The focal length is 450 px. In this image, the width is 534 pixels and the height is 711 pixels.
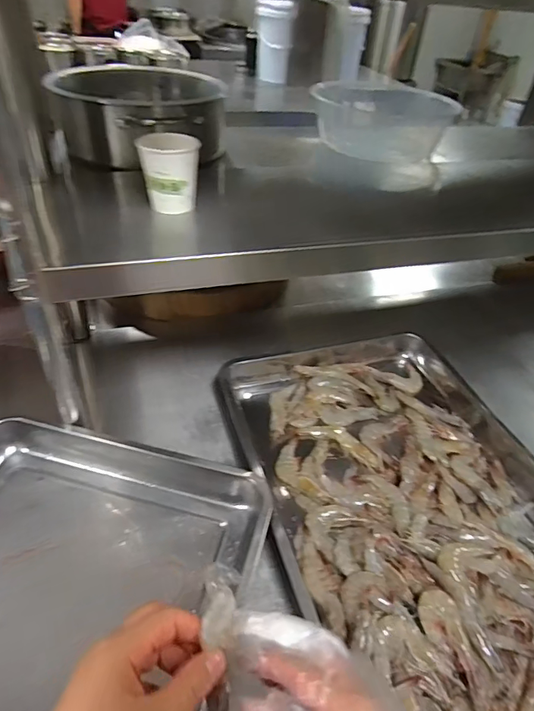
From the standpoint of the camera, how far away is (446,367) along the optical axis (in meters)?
0.806

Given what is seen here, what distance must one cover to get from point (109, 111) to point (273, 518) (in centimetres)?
65.2

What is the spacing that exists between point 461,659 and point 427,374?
46.2 centimetres

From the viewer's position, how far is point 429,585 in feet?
1.707

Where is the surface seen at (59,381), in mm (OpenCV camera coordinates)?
(-261, 33, 576)

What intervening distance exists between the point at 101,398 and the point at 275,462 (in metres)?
0.472

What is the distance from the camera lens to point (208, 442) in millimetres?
681

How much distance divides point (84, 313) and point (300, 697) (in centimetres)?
71.6

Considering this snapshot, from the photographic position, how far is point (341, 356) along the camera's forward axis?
84.4cm

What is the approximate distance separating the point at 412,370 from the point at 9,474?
0.668 meters

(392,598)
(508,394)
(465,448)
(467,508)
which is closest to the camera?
(392,598)

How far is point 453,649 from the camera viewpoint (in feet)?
1.519

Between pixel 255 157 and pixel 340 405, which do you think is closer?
pixel 340 405

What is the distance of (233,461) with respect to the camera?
0.678 meters

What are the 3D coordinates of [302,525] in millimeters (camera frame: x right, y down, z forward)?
(45, 216, 582)

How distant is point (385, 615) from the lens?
1.600 ft

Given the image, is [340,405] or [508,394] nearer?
[340,405]

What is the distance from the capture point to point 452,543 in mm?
549

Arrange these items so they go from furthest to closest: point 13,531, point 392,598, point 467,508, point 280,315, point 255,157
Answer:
point 280,315 > point 255,157 > point 467,508 > point 13,531 > point 392,598

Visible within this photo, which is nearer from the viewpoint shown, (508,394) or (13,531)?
(13,531)

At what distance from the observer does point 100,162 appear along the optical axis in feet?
2.450

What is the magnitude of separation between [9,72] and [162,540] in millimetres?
606

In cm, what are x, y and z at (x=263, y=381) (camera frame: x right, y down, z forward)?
(-0.5, 4.7, 81.1)
